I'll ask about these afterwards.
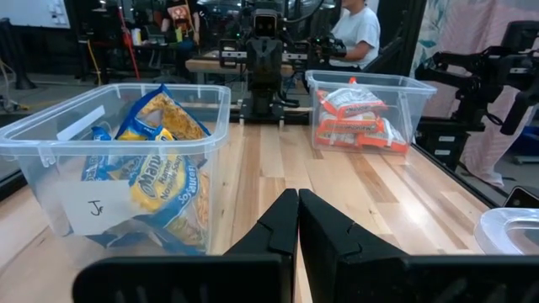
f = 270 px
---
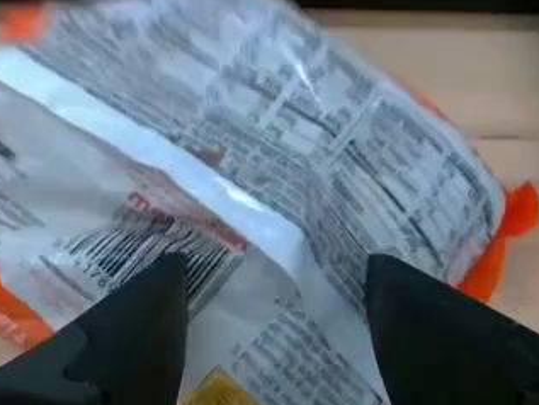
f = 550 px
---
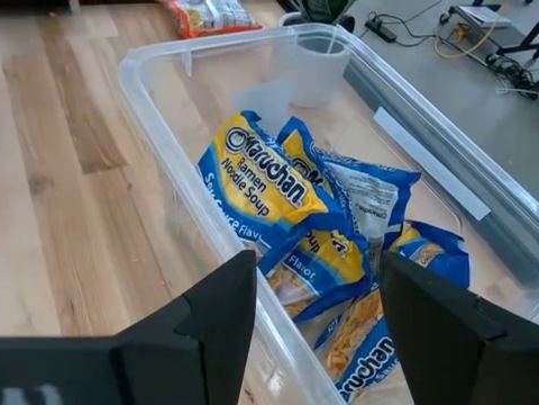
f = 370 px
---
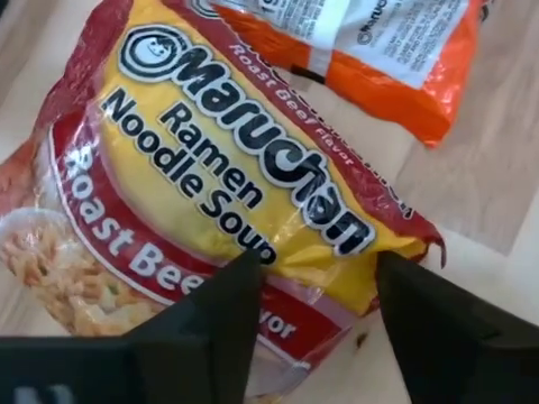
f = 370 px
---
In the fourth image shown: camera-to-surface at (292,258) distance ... 9.2 cm.
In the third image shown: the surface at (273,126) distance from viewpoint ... 31.4 cm.
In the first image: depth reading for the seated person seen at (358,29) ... 216.3 cm.
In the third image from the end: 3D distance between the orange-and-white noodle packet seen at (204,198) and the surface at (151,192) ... 1.2 cm.
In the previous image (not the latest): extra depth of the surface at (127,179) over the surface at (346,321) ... 12.8 cm.
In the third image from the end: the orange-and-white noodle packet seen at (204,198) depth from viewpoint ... 11.5 cm.
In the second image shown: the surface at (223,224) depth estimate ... 11.4 cm.
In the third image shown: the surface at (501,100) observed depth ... 245.4 cm.
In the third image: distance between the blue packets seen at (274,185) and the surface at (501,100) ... 280.7 cm.
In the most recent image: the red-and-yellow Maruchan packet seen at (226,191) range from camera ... 9.2 cm.
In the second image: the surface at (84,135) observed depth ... 11.8 cm.
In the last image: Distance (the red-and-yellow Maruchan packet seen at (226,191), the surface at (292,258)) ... 2.4 cm.
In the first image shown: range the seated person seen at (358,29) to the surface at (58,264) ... 236.0 cm.
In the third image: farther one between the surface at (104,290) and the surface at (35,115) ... The surface at (35,115).
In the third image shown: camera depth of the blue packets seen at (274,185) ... 24.9 cm.
